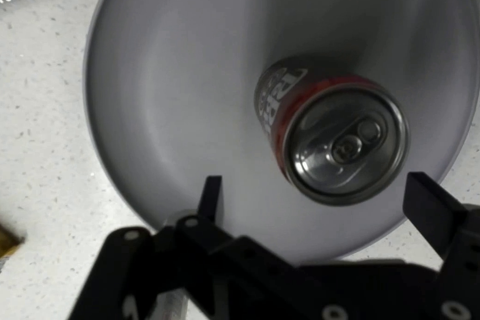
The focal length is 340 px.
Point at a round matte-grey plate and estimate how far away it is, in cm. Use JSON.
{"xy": [186, 42], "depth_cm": 21.9}
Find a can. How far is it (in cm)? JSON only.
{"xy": [332, 119], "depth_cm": 13.6}
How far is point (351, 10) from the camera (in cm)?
22.2
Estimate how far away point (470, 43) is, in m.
0.23
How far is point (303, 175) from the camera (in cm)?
14.4
